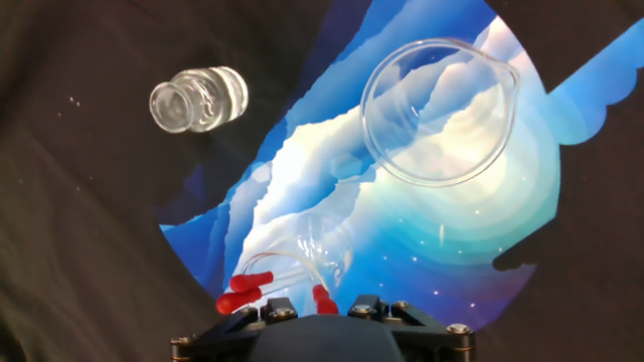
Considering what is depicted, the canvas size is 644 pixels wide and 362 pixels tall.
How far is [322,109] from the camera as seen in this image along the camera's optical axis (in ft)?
1.201

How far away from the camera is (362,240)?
0.395 m

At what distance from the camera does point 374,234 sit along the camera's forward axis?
0.389 meters

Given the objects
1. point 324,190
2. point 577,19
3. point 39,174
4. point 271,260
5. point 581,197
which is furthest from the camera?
point 39,174

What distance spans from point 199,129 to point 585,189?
0.283 m

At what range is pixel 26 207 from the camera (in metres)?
0.514

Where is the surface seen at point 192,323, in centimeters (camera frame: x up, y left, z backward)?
(-14.7, 14.4, -49.2)

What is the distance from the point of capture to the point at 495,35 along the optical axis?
31.0 cm

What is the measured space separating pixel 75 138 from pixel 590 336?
1.635 ft

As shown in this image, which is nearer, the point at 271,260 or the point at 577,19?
the point at 577,19

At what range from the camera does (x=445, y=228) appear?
0.368m

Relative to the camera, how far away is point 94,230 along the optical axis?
49.3 cm

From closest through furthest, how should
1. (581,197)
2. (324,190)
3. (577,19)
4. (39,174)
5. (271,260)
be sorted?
1. (577,19)
2. (581,197)
3. (324,190)
4. (271,260)
5. (39,174)

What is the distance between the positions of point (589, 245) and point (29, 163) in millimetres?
539

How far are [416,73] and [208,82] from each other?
15.4 cm

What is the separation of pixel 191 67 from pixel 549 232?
318 mm

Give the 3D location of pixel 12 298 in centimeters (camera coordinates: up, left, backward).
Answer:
(-14.2, 40.1, -58.0)

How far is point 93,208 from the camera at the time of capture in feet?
1.583

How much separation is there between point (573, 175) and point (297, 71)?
0.219 m

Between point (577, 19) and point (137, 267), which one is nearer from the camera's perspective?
point (577, 19)

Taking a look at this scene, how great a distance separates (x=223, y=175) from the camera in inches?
16.42

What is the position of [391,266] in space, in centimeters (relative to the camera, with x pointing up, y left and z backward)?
(-6.9, -5.7, -39.5)

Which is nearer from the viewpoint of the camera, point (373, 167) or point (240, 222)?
point (373, 167)
